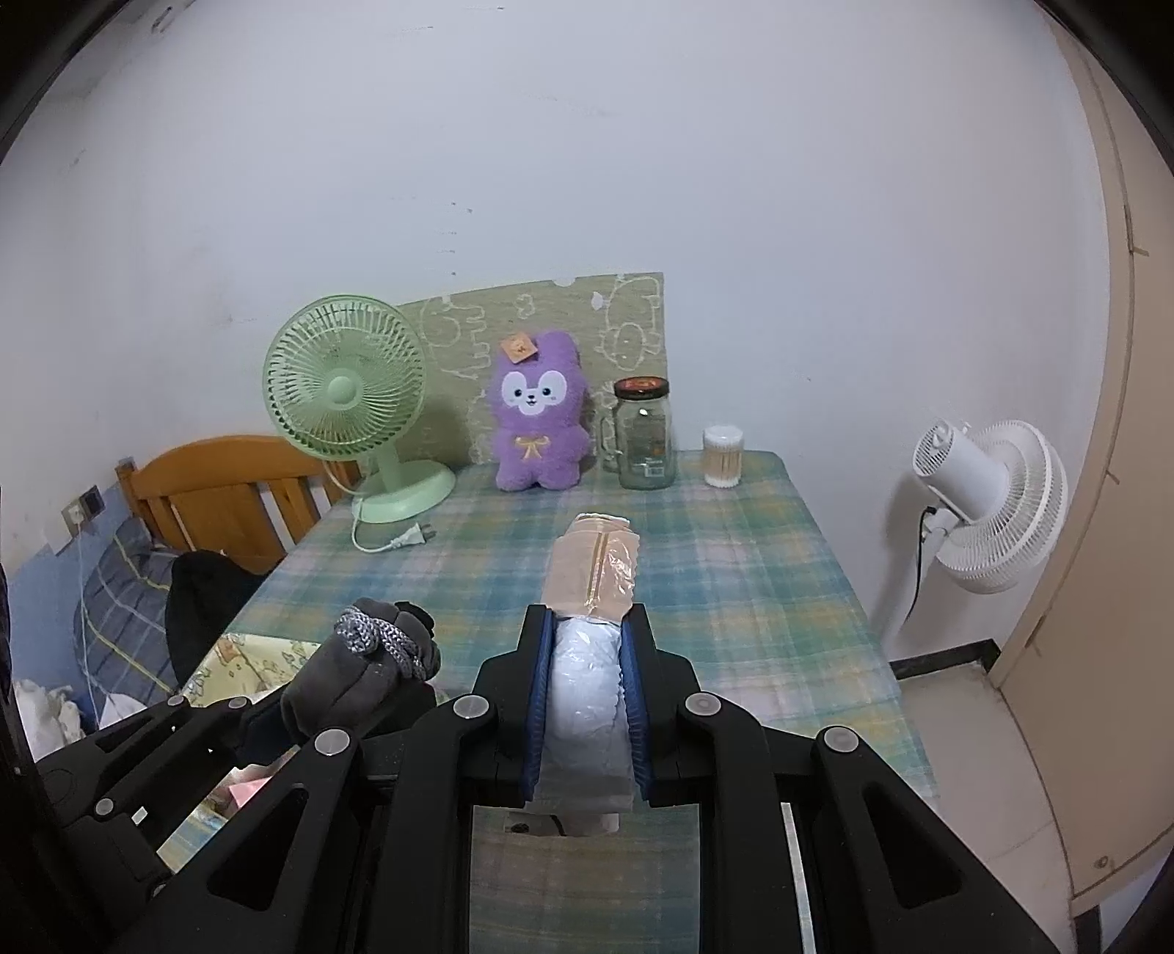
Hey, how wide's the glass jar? 7 cm.
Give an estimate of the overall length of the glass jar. 15 cm.
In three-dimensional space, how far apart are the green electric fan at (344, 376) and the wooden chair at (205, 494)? 73 cm.
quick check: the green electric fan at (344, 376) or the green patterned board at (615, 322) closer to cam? The green electric fan.
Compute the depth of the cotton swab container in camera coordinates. 56 cm.
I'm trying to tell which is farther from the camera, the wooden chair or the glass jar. The wooden chair.
